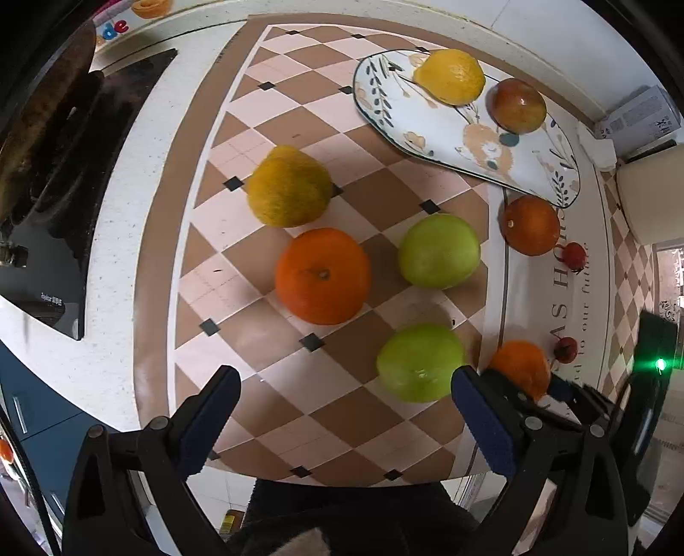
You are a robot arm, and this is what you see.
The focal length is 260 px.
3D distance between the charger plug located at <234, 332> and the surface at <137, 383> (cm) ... Not in view.
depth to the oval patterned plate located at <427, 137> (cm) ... 20.2
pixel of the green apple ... <421, 364>
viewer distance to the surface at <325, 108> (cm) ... 20.4
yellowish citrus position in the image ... <288, 185>
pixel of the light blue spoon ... Light blue spoon not found.
